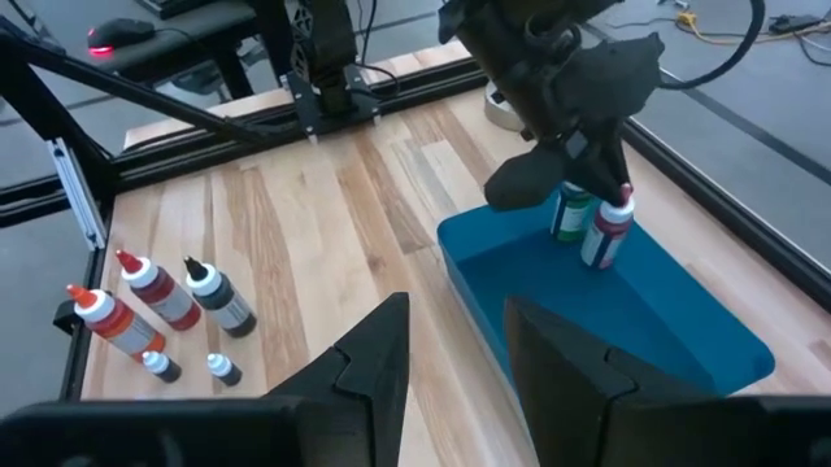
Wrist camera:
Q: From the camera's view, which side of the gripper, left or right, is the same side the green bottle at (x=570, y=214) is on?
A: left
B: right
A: B
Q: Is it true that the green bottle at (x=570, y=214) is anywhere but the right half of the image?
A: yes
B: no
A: B
